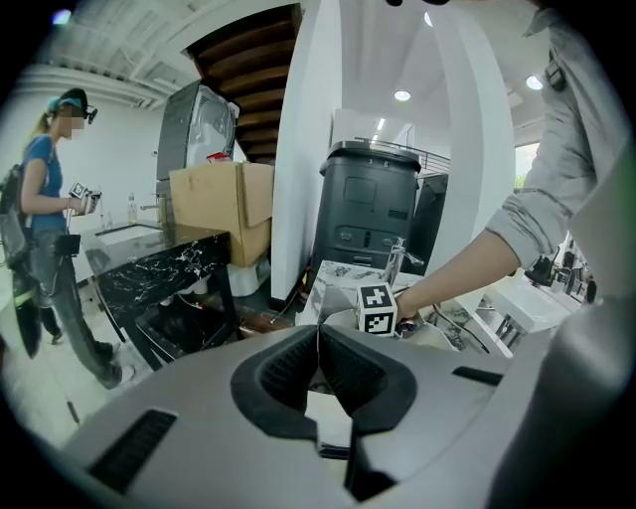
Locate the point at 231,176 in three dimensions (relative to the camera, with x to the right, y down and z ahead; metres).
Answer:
(-0.339, -0.292, 0.503)

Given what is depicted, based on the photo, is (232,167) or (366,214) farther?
(366,214)

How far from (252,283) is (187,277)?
70.8 cm

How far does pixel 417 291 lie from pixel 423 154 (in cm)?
661.3

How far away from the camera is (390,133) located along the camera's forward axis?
4.287m

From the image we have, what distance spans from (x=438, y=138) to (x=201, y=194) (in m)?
6.792

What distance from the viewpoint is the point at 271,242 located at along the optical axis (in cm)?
83.3

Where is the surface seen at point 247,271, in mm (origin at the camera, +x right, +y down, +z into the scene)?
(-521, 154, 1051)

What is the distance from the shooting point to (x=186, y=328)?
611 mm

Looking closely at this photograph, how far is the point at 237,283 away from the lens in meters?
1.029

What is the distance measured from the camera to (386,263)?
2.772 feet

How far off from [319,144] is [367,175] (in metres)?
0.700

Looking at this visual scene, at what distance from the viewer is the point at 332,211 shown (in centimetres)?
82.4

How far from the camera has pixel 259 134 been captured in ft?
6.276

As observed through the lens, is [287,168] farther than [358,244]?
No

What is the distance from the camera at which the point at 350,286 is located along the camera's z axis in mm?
468

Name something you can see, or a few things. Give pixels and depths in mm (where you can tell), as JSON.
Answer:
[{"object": "grey bin", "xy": [370, 214], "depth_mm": 779}, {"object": "cardboard box", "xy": [221, 204], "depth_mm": 563}, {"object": "faucet", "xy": [399, 261], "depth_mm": 429}, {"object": "person", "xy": [50, 200]}, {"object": "black marble table", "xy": [165, 267]}]
